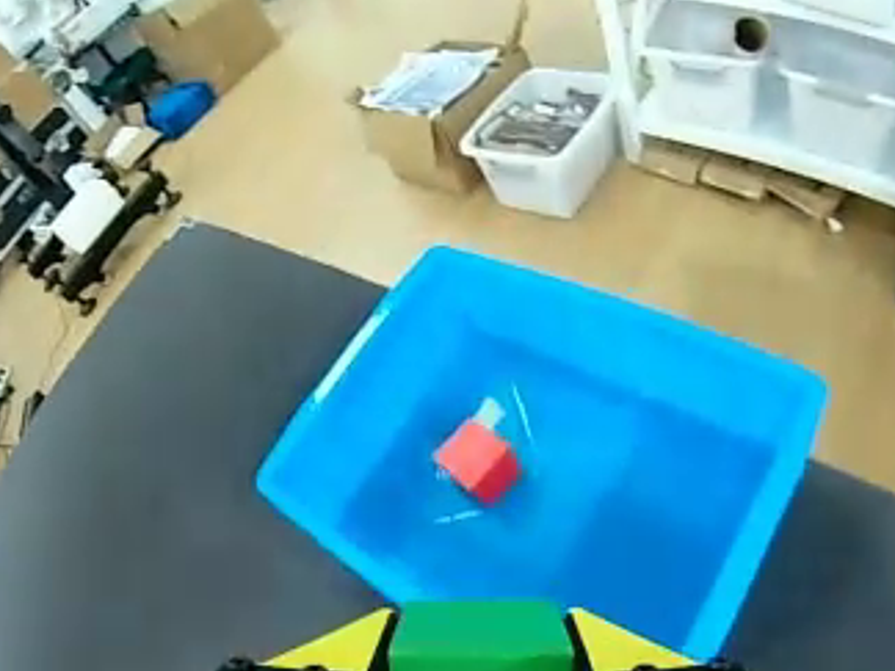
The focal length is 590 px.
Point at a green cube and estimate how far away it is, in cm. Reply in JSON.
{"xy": [479, 666], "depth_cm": 9.5}
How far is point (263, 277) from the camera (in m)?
0.461
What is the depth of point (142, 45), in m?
2.391
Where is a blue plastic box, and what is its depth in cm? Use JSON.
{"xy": [658, 432], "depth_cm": 30.4}
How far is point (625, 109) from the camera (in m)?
1.298
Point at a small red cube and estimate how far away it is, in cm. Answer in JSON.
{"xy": [479, 459], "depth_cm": 29.2}
